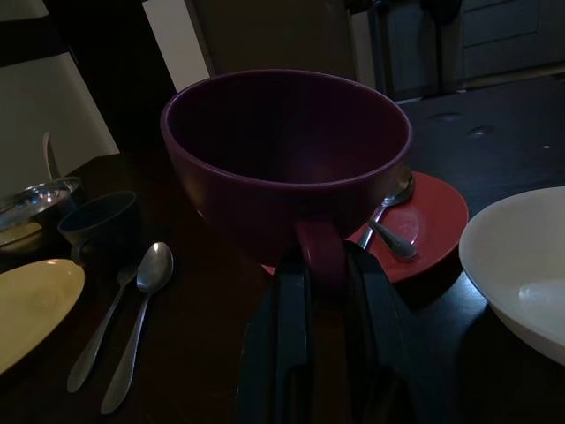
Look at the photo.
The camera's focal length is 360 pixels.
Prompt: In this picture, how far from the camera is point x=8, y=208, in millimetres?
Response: roughly 540 mm

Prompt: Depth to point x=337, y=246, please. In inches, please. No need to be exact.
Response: roughly 4 in

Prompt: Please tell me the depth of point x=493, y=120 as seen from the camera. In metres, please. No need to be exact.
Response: roughly 0.51 m

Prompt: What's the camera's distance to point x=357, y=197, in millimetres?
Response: roughly 110 mm

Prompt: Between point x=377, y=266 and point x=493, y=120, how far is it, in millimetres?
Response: roughly 521 mm

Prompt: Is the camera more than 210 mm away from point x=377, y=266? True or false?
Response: false

